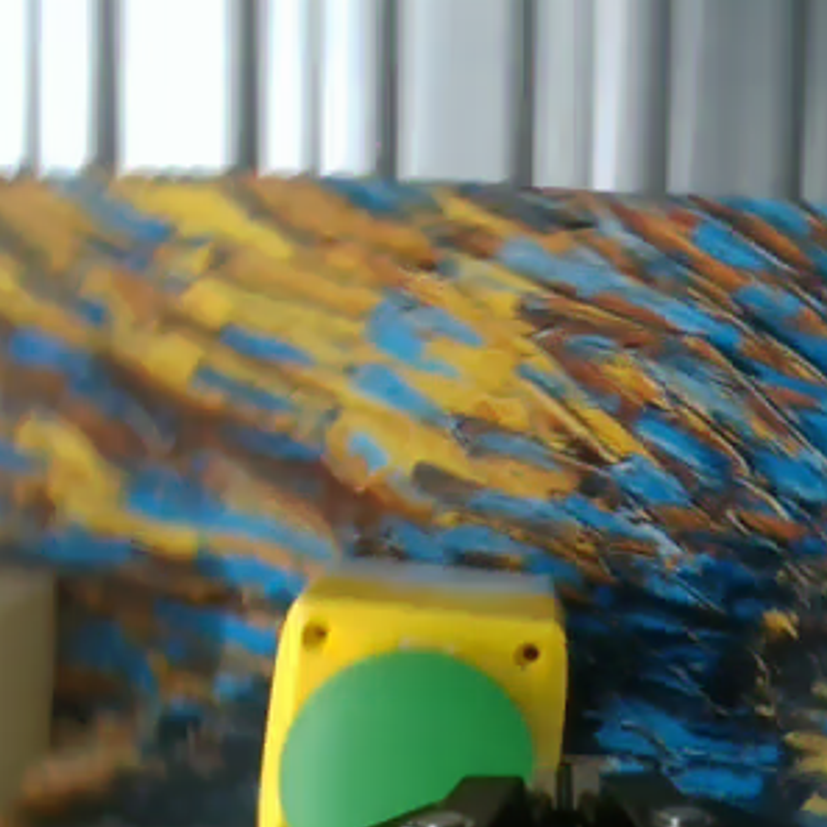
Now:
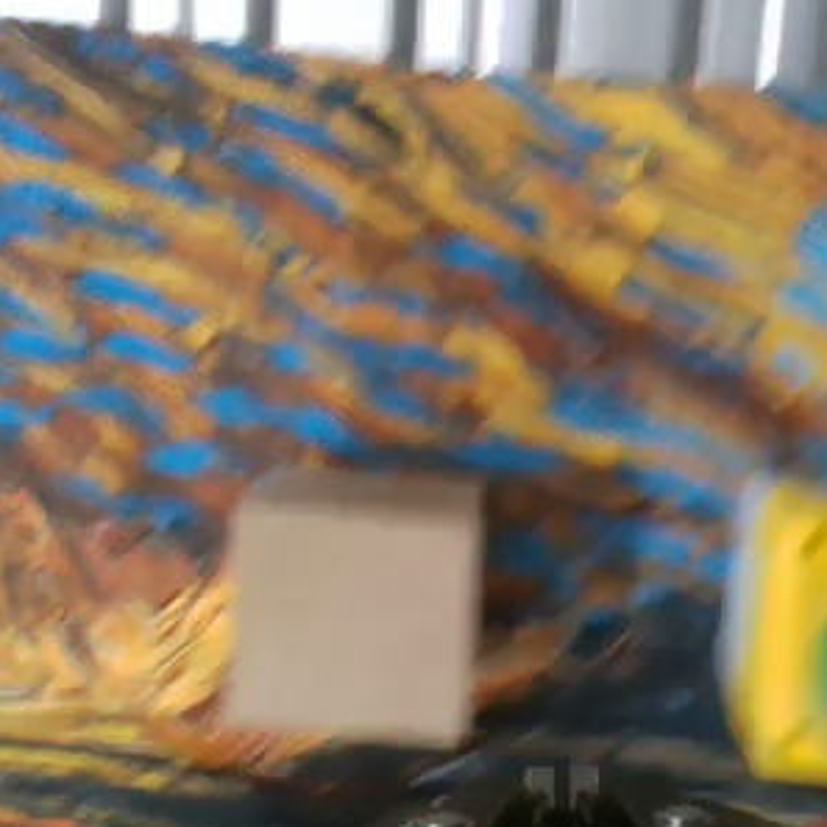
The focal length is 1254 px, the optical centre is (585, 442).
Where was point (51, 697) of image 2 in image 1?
out of view
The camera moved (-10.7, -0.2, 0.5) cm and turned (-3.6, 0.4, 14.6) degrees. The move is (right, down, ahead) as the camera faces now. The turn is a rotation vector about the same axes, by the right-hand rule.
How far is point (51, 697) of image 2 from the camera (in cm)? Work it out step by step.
In image 1: out of view, so can't triangulate
Depth by eye ≈ 37.1 cm
